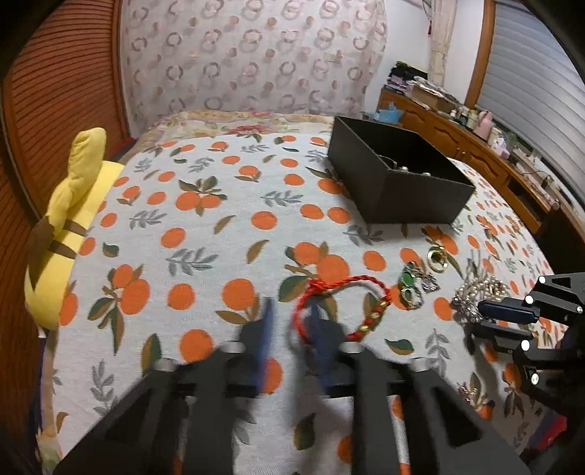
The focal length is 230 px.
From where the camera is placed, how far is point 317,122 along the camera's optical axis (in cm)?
116.9

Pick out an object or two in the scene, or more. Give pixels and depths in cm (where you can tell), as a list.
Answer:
- wooden dresser (486, 153)
- yellow plush toy (66, 226)
- black box (395, 178): 15.2 cm
- red braided bracelet (342, 305)

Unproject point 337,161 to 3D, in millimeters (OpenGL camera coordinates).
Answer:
(51, 98, -235)

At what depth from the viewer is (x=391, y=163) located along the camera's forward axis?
25.3 cm

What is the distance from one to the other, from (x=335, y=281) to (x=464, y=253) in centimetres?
15.8

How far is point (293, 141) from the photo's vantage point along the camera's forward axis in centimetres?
28.6

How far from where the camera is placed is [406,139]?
25.0cm

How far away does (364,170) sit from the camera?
0.590 feet

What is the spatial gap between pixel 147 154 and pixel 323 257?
0.270m

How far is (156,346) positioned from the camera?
104 millimetres

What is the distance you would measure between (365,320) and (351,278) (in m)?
0.031

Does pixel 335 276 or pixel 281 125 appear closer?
pixel 335 276

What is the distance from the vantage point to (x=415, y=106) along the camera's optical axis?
140.1cm

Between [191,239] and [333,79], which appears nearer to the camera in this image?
[191,239]

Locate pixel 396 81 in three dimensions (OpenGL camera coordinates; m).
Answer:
(1.004, 1.607, -1.539)

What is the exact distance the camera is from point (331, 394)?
0.220 ft

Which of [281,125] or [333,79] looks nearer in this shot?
[281,125]

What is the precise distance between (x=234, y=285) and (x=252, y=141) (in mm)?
217
